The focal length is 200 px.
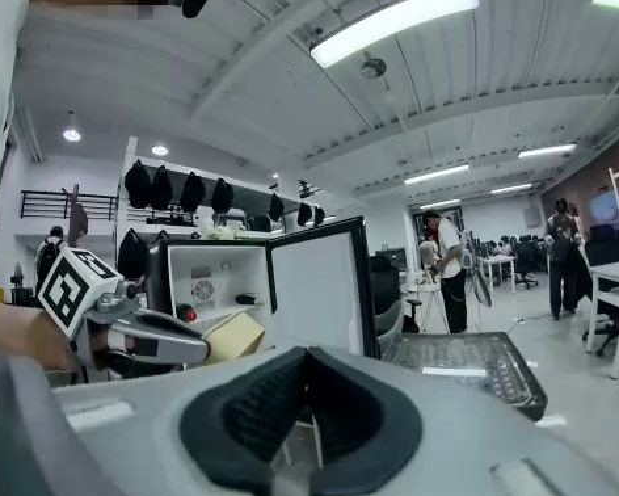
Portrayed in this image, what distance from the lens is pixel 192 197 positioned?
113.8 centimetres

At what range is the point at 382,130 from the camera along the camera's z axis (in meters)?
2.51

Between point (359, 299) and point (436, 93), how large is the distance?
2.76 m

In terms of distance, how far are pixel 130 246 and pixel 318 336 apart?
102.8 centimetres

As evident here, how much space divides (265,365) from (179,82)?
237.1 cm

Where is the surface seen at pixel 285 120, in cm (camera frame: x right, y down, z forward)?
(-30.6, -162.8, 224.9)

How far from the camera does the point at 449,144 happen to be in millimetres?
2948

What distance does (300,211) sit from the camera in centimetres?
217.9

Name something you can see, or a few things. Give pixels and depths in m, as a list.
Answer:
- container (230, 333): 0.214 m
- open fridge (211, 282): 0.800 m

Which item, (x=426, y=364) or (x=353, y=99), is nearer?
(x=426, y=364)

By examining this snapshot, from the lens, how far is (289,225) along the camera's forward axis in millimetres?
2470

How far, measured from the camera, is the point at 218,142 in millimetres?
2103

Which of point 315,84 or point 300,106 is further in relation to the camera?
point 300,106

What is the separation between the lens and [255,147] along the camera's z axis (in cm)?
248.3

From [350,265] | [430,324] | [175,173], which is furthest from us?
[430,324]

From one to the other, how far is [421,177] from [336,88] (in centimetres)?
261.1

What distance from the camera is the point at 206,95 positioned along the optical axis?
1.43 m

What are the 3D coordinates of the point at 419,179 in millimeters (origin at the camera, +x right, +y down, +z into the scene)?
(2186, -1374, 3544)
